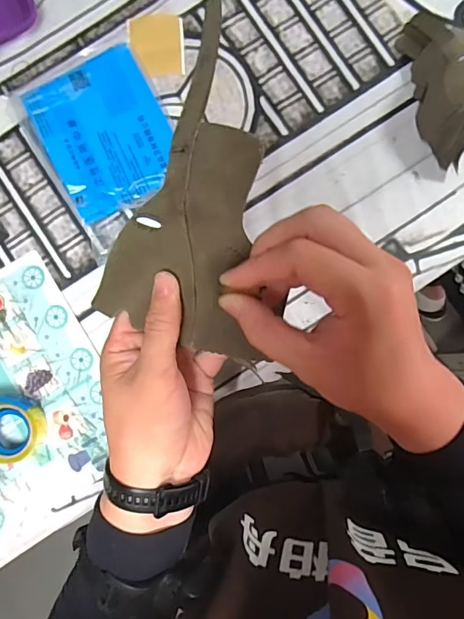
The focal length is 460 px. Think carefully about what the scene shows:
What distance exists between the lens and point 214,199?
0.986 ft

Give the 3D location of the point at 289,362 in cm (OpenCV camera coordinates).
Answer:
(3.2, 3.1, 26.6)

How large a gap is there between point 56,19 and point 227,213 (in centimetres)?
80.1

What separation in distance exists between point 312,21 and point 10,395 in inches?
33.44

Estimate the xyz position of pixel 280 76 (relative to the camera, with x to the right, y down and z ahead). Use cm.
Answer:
(8.2, -40.8, 86.1)

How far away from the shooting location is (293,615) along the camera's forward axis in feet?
0.935

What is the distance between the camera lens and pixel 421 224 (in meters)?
0.836

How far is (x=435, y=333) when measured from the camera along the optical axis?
1.559 metres

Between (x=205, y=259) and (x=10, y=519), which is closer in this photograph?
(x=205, y=259)

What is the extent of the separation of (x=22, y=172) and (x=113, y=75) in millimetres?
233

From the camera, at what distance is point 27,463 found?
75.5cm

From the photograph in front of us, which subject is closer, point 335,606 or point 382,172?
point 335,606

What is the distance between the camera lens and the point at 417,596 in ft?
0.894

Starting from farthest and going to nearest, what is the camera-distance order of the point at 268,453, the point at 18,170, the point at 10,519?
the point at 18,170, the point at 10,519, the point at 268,453

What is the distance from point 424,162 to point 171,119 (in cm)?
44.6

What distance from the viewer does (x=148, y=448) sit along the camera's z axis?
266 millimetres

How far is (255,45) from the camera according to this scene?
86.7 centimetres

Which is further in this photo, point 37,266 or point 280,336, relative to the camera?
point 37,266

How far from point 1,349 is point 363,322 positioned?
72.3 cm

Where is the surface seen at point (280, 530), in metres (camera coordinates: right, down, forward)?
(0.038, 0.174, 0.354)

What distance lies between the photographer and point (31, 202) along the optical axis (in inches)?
32.04

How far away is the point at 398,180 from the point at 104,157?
0.512 meters

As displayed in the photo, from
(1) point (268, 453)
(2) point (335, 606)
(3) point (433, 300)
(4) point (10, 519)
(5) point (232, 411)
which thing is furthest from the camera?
(3) point (433, 300)
